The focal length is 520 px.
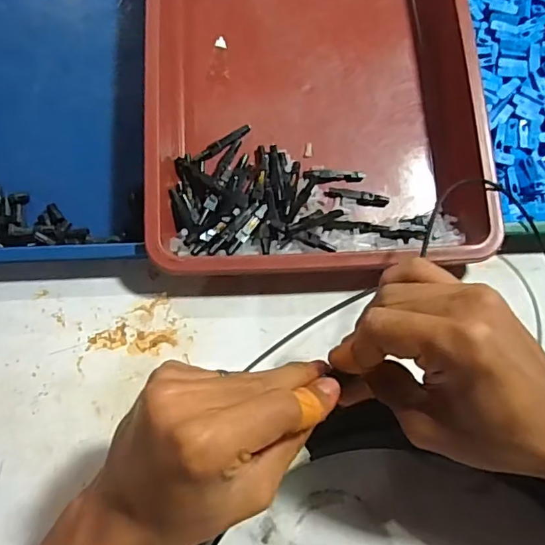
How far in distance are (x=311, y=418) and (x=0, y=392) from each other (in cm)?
23.1

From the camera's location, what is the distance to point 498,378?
226mm

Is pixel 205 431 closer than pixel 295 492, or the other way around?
pixel 205 431

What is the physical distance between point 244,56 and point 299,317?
0.797 feet

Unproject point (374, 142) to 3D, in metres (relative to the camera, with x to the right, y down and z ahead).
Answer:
(0.089, -0.115, 0.452)

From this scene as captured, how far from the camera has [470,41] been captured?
0.420 m

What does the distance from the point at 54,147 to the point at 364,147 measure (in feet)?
0.882

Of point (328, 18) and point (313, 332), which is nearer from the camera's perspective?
point (313, 332)

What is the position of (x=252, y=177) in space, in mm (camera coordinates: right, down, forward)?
(-18, -81, 433)

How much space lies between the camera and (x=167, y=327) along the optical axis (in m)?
0.383

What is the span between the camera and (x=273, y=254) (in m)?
0.402

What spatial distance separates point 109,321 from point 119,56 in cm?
24.1

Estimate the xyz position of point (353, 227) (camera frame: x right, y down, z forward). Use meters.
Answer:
(0.065, -0.038, 0.424)

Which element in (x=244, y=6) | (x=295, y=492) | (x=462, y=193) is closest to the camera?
(x=295, y=492)

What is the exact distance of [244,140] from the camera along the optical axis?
17.48 inches

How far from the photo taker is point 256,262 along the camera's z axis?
39.5 cm

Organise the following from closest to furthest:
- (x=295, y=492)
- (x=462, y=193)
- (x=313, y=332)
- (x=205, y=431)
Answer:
(x=205, y=431)
(x=295, y=492)
(x=313, y=332)
(x=462, y=193)

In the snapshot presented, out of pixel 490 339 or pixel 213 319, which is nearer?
pixel 490 339

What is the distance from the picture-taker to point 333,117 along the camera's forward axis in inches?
17.89

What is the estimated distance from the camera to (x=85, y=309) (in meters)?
0.389

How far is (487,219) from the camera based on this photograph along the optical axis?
399 millimetres

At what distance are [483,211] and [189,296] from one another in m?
0.235

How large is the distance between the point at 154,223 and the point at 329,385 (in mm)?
185
